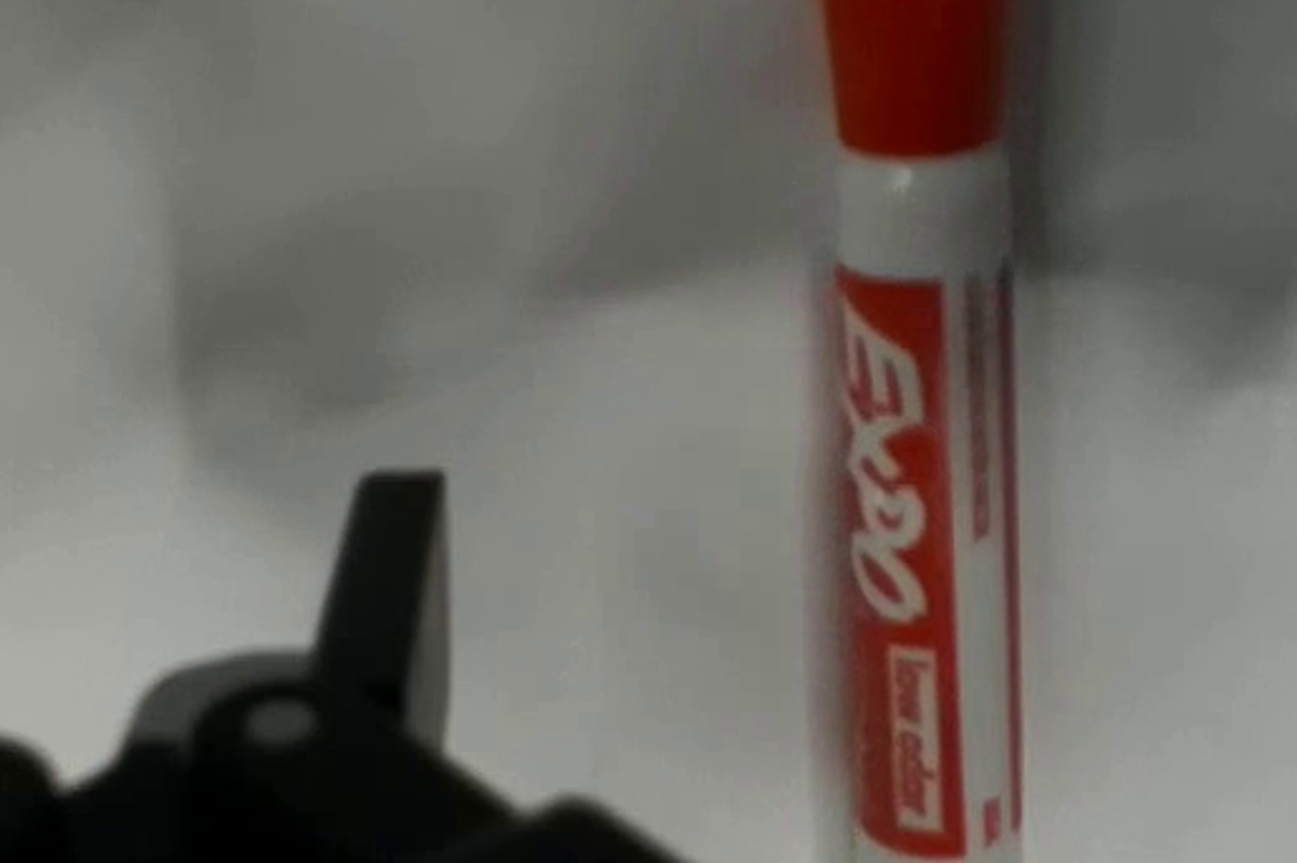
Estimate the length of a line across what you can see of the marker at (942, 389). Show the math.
Actual span ≈ 1.7 cm
Opposite edges: (836, 394), (1013, 387)
Span in the image = √((1013 - 836)² + (394 - 387)²) = 177 px
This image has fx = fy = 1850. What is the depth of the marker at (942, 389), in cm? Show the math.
Depth = focal length × actual span / span in the image = 1850 × 1.7 / 177 = 17.8 cm
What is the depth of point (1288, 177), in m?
0.189
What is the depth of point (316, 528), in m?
0.200
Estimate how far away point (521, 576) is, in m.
0.203
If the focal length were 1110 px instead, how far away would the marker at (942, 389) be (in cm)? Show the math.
Depth = focal length × actual span / span in the image = 1110 × 1.7 / 177 = 10.7 cm
